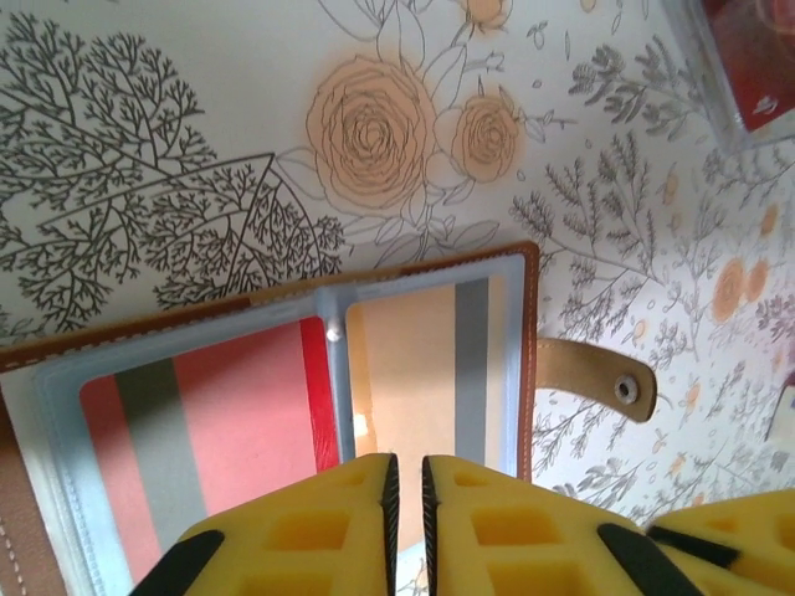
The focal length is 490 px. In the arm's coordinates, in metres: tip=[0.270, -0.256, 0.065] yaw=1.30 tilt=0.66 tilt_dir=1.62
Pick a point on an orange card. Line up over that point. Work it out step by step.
Orange card: at (410, 374)
Where the gripper would land: (316, 399)
Gap right in the picture ≈ 0.029 m
Gap up in the picture ≈ 0.000 m
Picture right, in the arm's axes = (cos(yaw), sin(yaw)) = (cos(1.30), sin(1.30)) = (0.267, 0.964)
Picture up, in the arm's axes = (-sin(yaw), cos(yaw)) = (-0.964, 0.267)
Move = gap right × picture right + gap up × picture up = 0.029 × (0.267, 0.964) + 0.000 × (-0.964, 0.267) = (0.008, 0.028) m
Target = tip + move = (0.270, -0.256) + (0.008, 0.028) = (0.278, -0.228) m
Distance to move = √(0.008² + 0.028²) = 0.029 m
Lined up already (within 0.02 m)? 0.029 ≥ 0.02, so no
